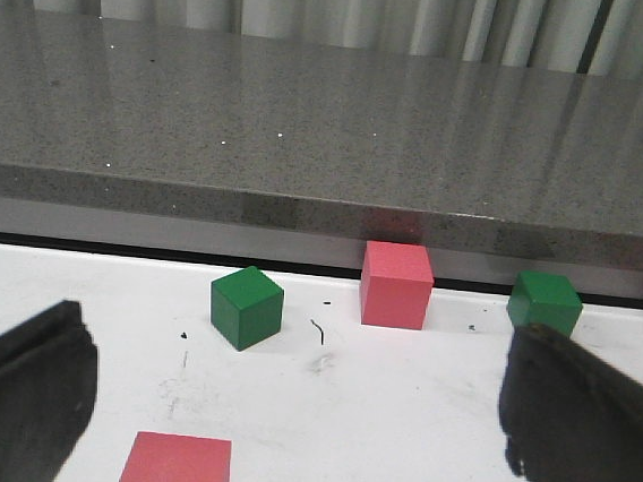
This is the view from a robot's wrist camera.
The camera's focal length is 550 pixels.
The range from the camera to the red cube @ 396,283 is 0.509 m.
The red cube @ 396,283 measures 0.066 m across.
